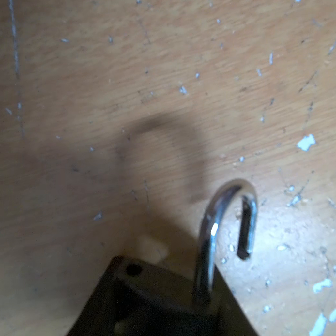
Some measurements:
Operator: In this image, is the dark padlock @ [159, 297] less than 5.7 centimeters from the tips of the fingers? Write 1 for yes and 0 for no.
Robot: 1
